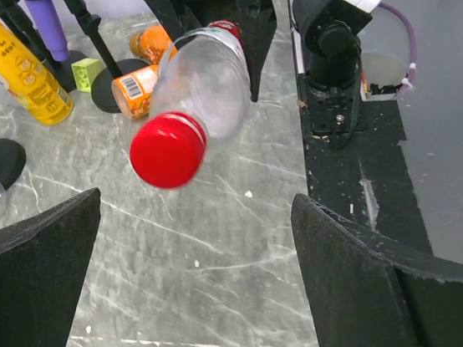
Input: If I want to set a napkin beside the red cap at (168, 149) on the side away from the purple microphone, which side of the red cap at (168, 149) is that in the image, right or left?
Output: right
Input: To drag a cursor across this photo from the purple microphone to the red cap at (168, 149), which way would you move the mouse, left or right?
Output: right
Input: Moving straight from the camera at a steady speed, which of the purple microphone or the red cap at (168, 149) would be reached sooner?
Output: the red cap
